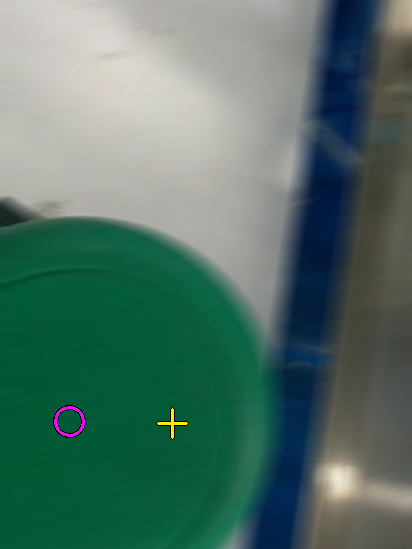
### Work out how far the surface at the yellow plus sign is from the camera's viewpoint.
about 6.1 cm

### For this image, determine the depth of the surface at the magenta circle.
about 6.0 cm

